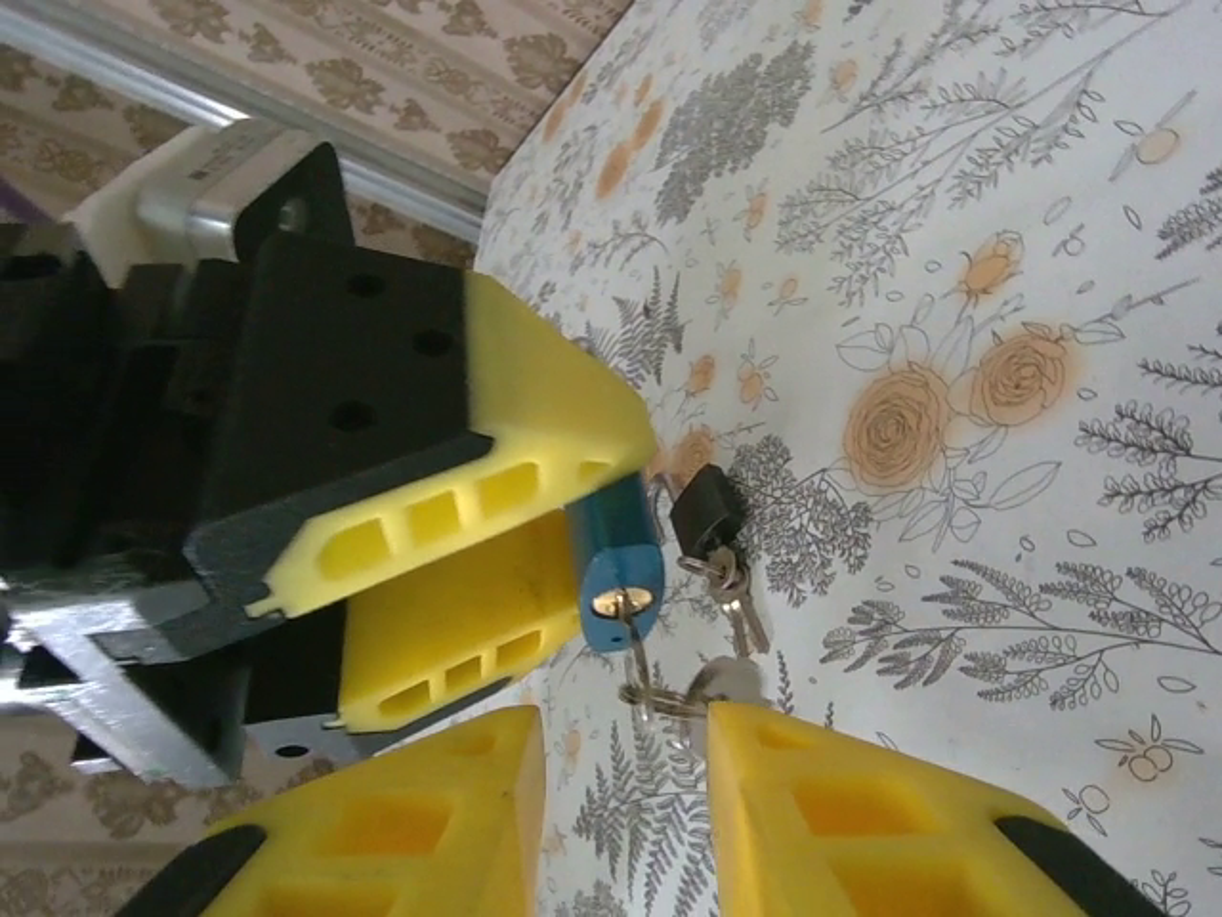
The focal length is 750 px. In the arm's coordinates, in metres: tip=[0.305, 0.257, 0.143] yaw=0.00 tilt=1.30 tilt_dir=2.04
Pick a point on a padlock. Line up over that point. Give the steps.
Padlock: pixel (615, 545)
Where the gripper would land: (1164, 811)
Offset right in the picture ≈ -0.007 m
Offset up in the picture ≈ 0.032 m
Picture right, in the arm's axes = (cos(yaw), sin(yaw)) = (cos(0.00), sin(0.00)) = (1.000, 0.000)
Picture up, in the arm's axes = (-sin(yaw), cos(yaw)) = (0.000, 1.000)
Move = offset right × picture right + offset up × picture up = -0.007 × (1.000, 0.000) + 0.032 × (0.000, 1.000) = (-0.007, 0.032) m
Target = tip + move = (0.305, 0.257) + (-0.007, 0.032) = (0.298, 0.289) m
Length of the move = √((-0.007)² + 0.032²) = 0.033 m
Lined up before moving (within 0.02 m)? 0.033 ≥ 0.02, so no
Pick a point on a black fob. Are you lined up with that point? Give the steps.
Black fob: pixel (705, 509)
Where the gripper would land: (1164, 811)
Offset right in the picture ≈ -0.113 m
Offset up in the picture ≈ 0.123 m
Picture right, in the arm's axes = (cos(yaw), sin(yaw)) = (cos(0.00), sin(0.00)) = (1.000, 0.000)
Picture up, in the arm's axes = (-sin(yaw), cos(yaw)) = (0.000, 1.000)
Move = offset right × picture right + offset up × picture up = -0.113 × (1.000, 0.000) + 0.123 × (0.000, 1.000) = (-0.113, 0.123) m
Target = tip + move = (0.305, 0.257) + (-0.113, 0.123) = (0.192, 0.380) m
Length of the move = √((-0.113)² + 0.123²) = 0.167 m
Lined up (within 0.02 m)? 0.167 ≥ 0.02, so no
